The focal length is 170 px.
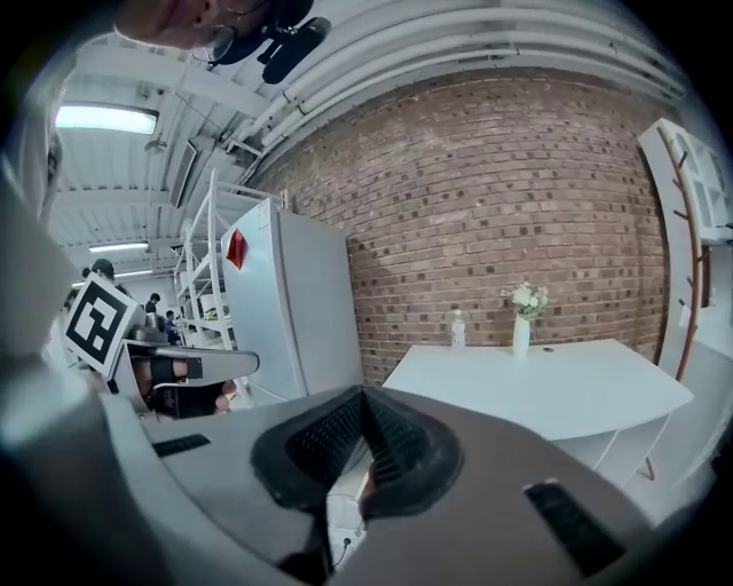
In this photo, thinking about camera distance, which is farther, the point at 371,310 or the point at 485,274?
the point at 371,310

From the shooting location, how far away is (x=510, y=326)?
729 millimetres

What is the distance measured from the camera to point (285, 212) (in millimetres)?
613

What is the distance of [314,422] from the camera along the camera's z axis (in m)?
0.06

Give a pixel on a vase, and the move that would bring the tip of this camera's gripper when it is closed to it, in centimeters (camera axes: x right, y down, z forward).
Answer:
(522, 327), offset (67.5, 6.8, 47.7)

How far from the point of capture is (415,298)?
0.95 meters

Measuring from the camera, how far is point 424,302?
93.0 centimetres

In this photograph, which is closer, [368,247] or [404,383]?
[404,383]

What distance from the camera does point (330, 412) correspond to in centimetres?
7.5

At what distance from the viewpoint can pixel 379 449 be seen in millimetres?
81

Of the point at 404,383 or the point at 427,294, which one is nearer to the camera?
the point at 404,383

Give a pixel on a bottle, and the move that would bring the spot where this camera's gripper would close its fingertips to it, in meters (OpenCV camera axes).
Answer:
(458, 330), offset (0.441, 0.091, 0.641)

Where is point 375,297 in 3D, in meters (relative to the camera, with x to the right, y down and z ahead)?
(0.056, -0.015, 1.064)

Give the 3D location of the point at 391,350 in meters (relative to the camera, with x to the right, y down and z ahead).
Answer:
(0.159, 0.326, 1.066)

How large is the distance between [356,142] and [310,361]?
4.517 feet

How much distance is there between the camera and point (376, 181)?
940mm

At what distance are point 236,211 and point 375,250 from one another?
1100 mm

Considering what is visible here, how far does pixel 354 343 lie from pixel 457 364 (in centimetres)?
60.2

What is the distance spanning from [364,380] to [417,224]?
3.494 ft
